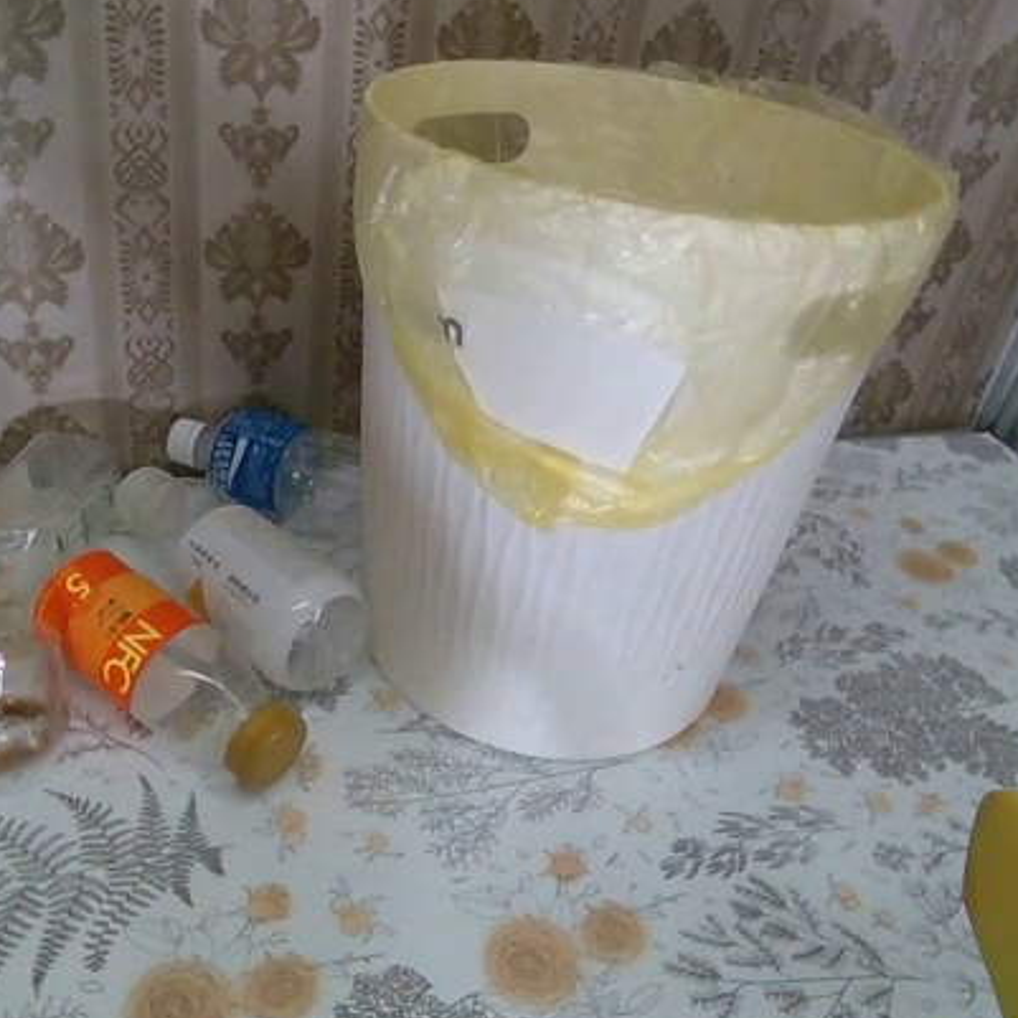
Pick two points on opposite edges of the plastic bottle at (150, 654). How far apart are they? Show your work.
True size ≈ 15.4 cm
Edge pixels: (54, 577), (290, 766)
Apparent size = √((290 − 54)² + (766 − 577)²) = 302 px
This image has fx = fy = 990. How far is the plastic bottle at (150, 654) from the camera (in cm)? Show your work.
Depth = focal length × true size ÷ apparent size = 990 × 15.4 ÷ 302 = 50.5 cm
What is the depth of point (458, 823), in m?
0.48
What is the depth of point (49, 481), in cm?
58.4
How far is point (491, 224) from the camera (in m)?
0.35
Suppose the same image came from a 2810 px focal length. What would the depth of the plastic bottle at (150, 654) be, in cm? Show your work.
Depth = focal length × true size ÷ apparent size = 2810 × 15.4 ÷ 302 = 143.3 cm
